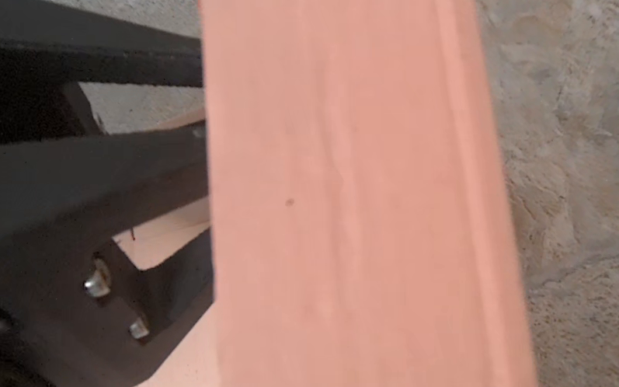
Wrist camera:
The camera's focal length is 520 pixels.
### Find the depth of the paper box at x=359, y=211. [centimetres]
7.0 centimetres

### Depth of the surface at x=524, y=137 from the viewer in centimetres?
15.8 centimetres

### Range to the surface at x=256, y=179 in centimetres?
7.3 centimetres

### Compute the depth of the surface at x=604, y=148 in camera coordinates. [centimetres]
14.4 centimetres

### Give me the direct distance from the paper box at x=359, y=211 to the surface at x=325, y=291. [centimetres]
1.1 centimetres

### How far back from the lens is the surface at x=606, y=183 in centimetres?
14.2 centimetres

